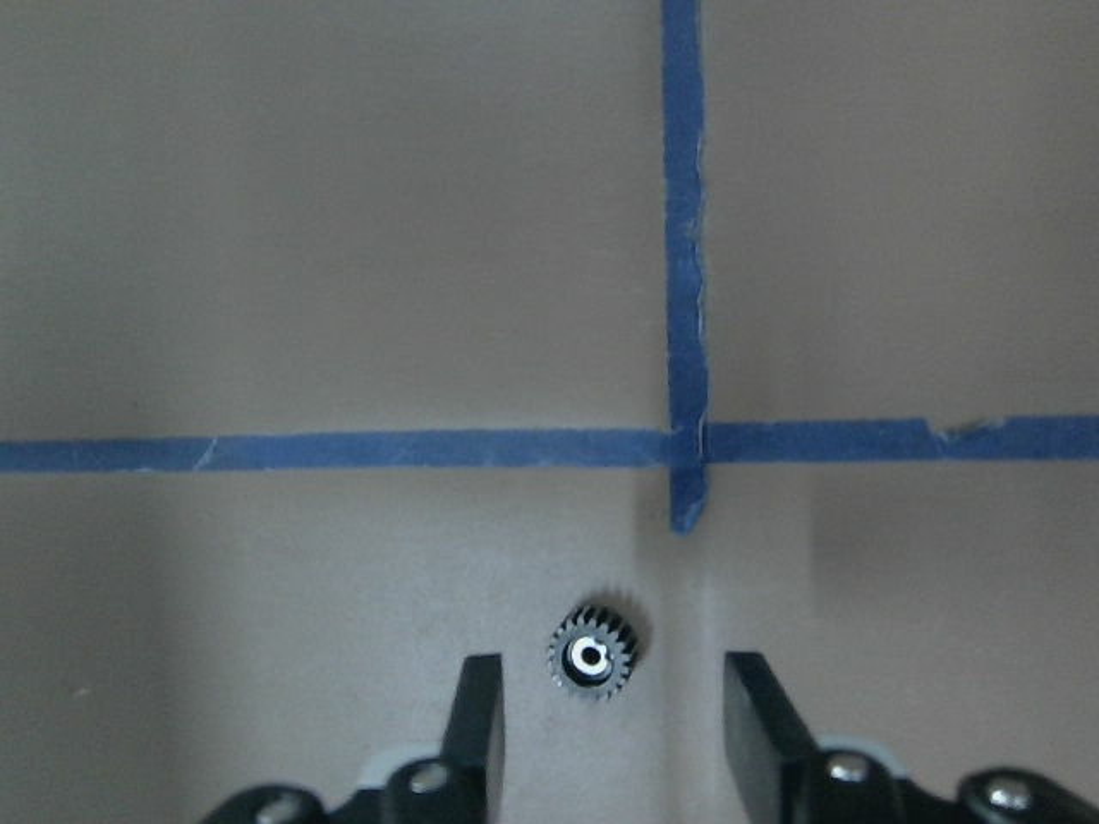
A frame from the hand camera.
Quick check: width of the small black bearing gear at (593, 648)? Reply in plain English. The small black bearing gear at (593, 648) is approximately 21mm in width.
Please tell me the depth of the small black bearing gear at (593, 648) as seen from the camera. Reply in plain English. Measured from the camera, the small black bearing gear at (593, 648) is 206mm away.
